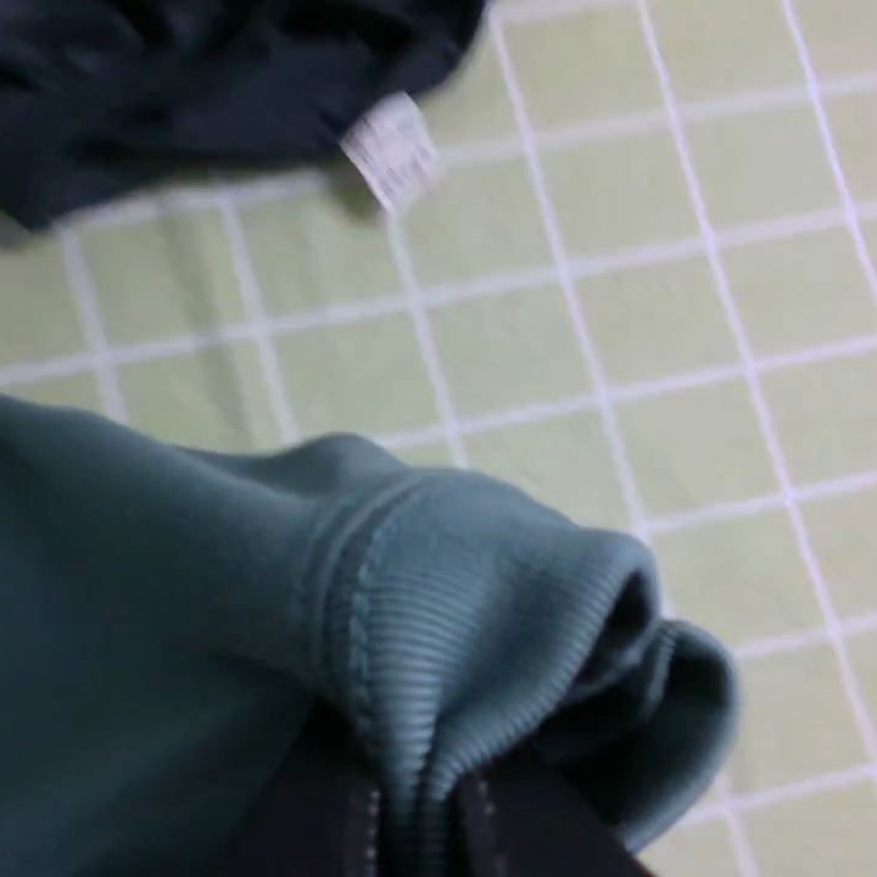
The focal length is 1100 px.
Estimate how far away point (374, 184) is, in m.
0.314
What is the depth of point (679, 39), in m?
0.333
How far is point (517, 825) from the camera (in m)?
0.083
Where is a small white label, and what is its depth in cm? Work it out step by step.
Position in the image: (392, 151)
Opposite edges: (368, 112), (425, 194)
Size in the image = sqrt((425 - 368)**2 + (194 - 112)**2) = 100 px
Actual size ~ 2.8 cm
Depth = focal length * actual size / size in the image = 1100 * 2.8 / 100 = 30.8 cm
